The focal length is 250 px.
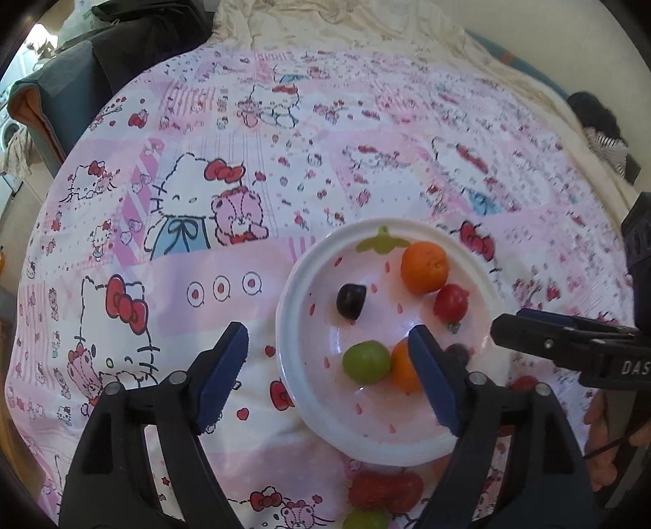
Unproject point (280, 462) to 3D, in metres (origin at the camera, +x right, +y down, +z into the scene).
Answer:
(-0.030, 0.129, 0.120)

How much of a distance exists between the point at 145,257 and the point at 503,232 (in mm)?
357

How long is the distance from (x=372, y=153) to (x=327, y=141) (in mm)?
55

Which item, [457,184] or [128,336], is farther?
[457,184]

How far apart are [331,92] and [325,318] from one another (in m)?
0.35

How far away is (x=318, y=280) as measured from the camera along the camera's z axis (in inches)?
7.36

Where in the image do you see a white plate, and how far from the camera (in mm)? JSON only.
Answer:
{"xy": [293, 293], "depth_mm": 170}

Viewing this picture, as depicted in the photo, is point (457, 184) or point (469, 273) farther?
point (457, 184)

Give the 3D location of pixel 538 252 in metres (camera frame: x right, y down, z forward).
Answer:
(0.265, -0.011, 0.232)

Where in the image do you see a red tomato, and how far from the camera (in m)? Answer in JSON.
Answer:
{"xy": [451, 303], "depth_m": 0.186}

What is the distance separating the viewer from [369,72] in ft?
1.33

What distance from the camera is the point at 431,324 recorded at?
19.7cm

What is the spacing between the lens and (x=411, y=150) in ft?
0.94

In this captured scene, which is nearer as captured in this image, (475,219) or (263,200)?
(263,200)

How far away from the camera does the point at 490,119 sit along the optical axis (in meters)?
0.40

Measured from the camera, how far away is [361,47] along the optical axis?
570mm

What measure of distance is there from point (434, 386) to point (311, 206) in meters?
0.18

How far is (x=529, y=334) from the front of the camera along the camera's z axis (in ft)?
0.31

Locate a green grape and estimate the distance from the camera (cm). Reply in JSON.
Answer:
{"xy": [366, 361], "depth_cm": 15.2}

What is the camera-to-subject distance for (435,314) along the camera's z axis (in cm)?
19.8
